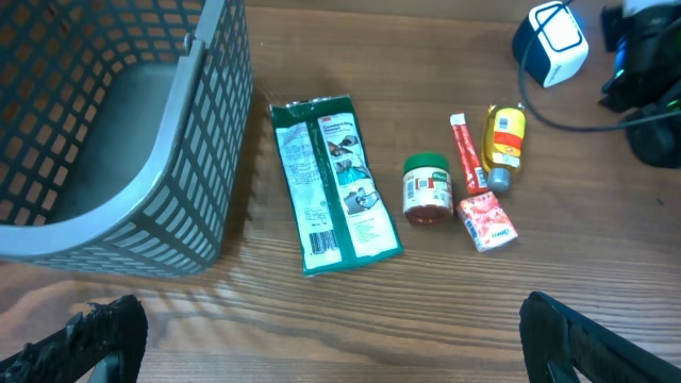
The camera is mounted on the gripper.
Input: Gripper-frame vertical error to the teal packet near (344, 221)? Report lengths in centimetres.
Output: down: 18.0 cm
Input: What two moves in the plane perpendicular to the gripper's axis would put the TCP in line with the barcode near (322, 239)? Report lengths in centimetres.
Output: left: 2.6 cm, down: 19.5 cm
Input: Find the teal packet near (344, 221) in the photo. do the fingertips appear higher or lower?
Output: lower
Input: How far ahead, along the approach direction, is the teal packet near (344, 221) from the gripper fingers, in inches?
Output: 13.7 in
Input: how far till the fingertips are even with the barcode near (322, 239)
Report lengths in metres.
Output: 0.326 m
